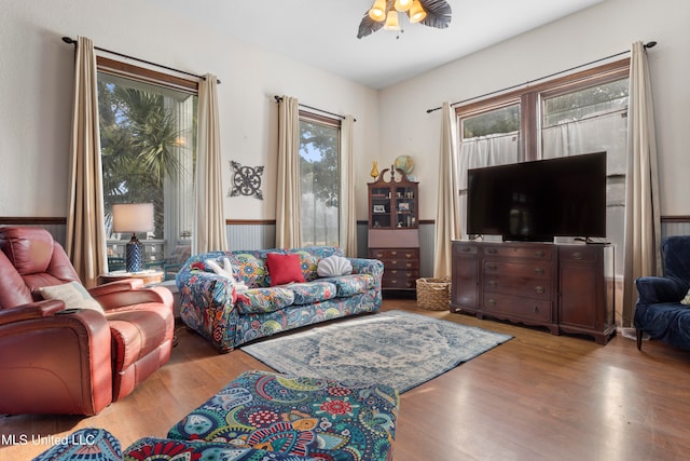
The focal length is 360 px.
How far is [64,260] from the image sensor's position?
2.59 metres

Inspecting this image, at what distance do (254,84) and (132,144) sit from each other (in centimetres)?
159

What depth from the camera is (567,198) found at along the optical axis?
11.4ft

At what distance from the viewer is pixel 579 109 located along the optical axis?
12.6 ft

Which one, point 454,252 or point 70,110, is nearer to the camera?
point 70,110

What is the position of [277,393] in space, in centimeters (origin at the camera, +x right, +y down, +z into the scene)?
(-23, 56, 122)

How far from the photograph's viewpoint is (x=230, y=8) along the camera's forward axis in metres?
3.64

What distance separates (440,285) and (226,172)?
2.89 metres

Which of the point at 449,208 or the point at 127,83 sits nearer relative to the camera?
the point at 127,83

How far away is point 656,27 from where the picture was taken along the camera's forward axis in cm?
330

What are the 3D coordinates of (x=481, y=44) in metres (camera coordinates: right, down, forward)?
(1.69, -2.29, 4.40)

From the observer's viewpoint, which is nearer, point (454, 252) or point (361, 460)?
point (361, 460)

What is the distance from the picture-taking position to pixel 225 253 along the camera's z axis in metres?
3.68

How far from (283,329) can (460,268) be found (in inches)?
84.5

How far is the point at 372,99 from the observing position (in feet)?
19.0

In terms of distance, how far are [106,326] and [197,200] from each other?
7.04 feet

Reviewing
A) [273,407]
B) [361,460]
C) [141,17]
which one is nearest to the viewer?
[361,460]

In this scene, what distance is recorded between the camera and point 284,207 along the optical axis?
4.43 metres

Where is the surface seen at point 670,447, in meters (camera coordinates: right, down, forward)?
(1.49, 0.99, 1.63)

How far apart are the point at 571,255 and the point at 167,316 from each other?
3429 mm

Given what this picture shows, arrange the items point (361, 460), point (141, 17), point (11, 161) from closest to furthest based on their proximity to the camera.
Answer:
point (361, 460) < point (11, 161) < point (141, 17)

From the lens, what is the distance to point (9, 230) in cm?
235

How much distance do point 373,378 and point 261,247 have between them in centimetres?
252
